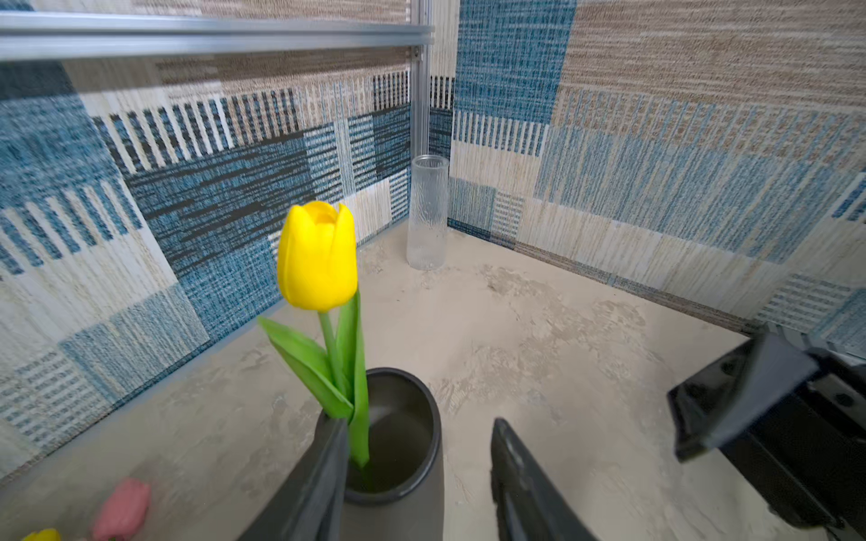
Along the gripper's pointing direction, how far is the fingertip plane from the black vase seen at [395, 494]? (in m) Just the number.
0.020
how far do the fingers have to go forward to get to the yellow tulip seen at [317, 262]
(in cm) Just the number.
5.3
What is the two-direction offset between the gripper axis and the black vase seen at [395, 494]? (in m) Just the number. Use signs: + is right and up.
-0.009, -0.067
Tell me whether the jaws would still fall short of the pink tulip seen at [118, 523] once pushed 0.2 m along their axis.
No
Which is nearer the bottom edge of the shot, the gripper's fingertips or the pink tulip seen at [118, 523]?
The pink tulip seen at [118, 523]
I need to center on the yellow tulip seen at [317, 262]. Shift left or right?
left
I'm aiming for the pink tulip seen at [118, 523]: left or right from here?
left
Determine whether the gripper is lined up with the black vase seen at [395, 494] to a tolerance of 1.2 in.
No
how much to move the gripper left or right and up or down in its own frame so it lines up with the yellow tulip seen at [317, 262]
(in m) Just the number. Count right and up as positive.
-0.040, 0.030
